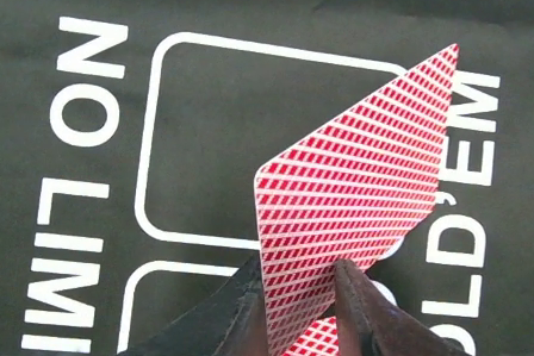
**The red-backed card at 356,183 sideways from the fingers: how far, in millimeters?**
Estimate: 15 mm to the right.

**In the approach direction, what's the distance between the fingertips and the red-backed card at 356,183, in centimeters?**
About 1.0 cm along the axis.

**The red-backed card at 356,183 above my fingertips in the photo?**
Yes.

